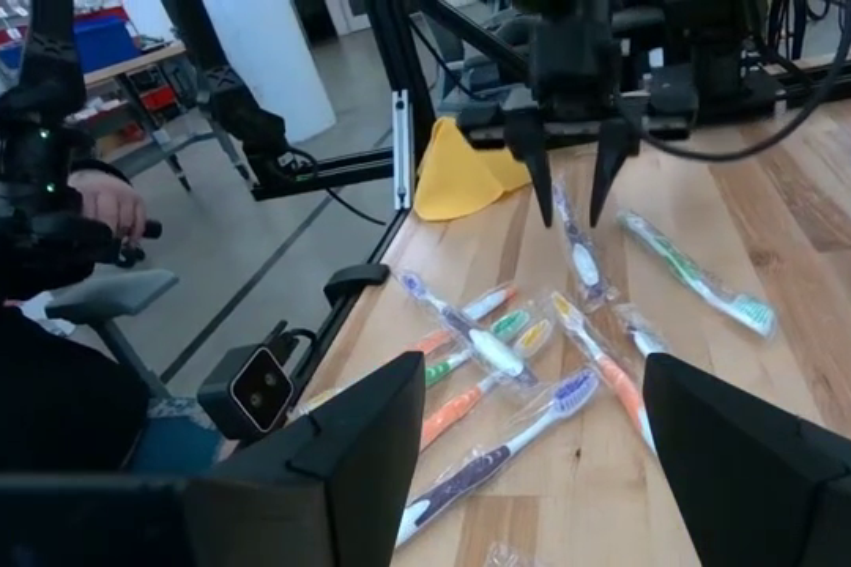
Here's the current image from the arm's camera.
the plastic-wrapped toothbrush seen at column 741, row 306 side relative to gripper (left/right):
Right
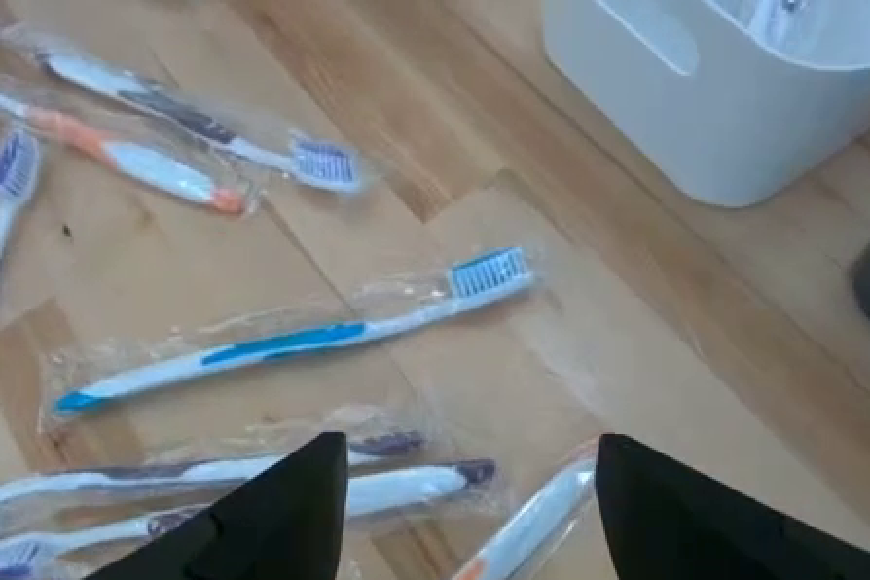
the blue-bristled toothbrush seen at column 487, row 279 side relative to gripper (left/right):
Right
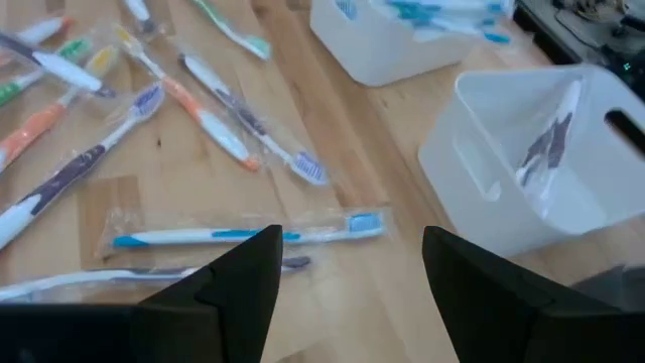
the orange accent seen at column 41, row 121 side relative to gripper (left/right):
Left
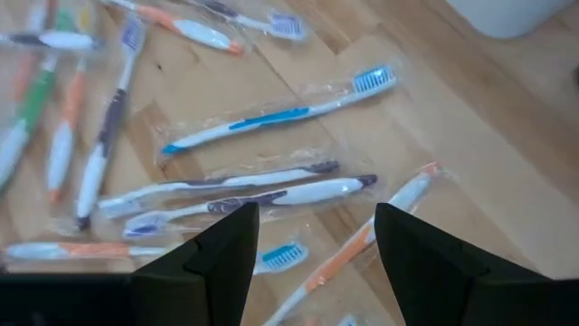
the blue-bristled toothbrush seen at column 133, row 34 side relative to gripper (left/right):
Left
